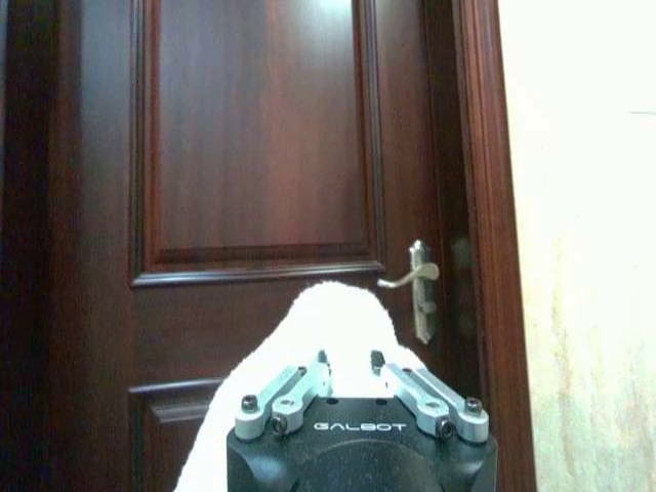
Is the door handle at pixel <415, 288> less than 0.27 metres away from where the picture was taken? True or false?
false
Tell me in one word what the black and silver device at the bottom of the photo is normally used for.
Gripping
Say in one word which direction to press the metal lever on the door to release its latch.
Down
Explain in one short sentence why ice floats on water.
Ice floats because it is less dense than liquid water.
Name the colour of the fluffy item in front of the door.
White
